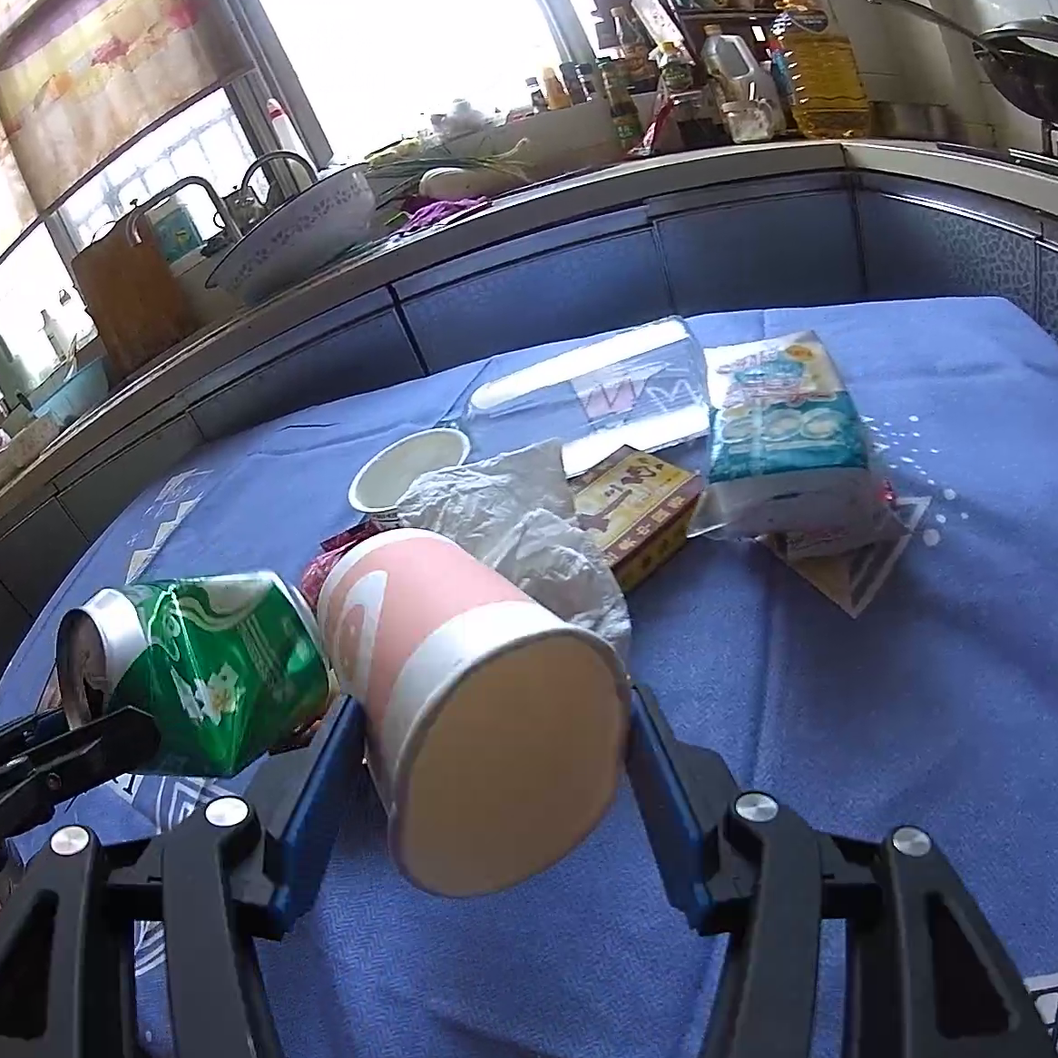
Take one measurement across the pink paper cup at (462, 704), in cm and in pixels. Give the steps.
Real size ≈ 5.0 cm
Opposite edges: (367, 736), (615, 654)
Apparent size = sqrt((615 - 367)^2 + (736 - 654)^2) = 261 px
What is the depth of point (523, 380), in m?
0.29
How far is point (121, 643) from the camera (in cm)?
15.0
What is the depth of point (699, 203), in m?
0.64
